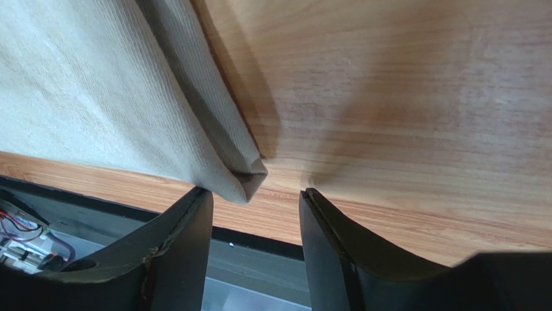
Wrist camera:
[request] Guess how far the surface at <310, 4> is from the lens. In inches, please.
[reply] The camera is 3.2 inches from the surface at <310, 4>.
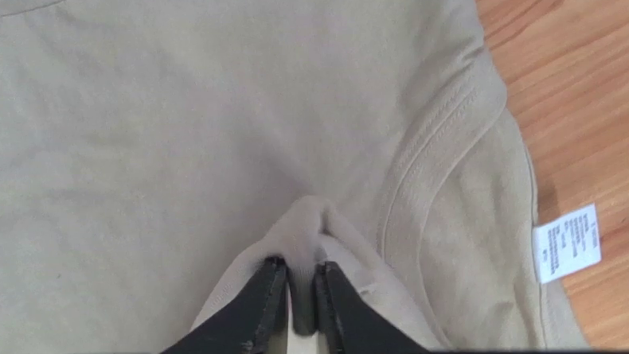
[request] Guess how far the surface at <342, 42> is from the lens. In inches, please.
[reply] The camera is 8.9 inches from the surface at <342, 42>.
